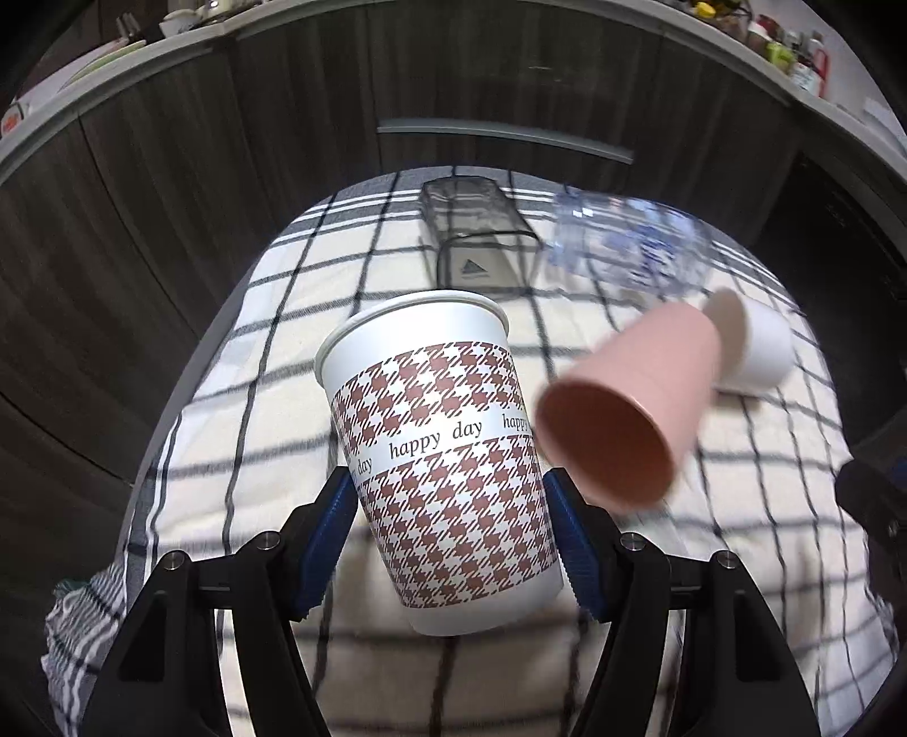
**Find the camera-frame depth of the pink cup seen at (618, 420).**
15.2 centimeters

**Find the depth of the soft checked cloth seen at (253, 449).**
16.8 centimeters

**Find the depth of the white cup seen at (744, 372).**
15.2 centimeters

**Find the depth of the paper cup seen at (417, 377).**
9.0 centimeters

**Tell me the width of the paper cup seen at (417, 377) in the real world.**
5.2 centimeters

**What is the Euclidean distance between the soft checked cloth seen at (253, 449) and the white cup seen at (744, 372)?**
28.7 centimeters

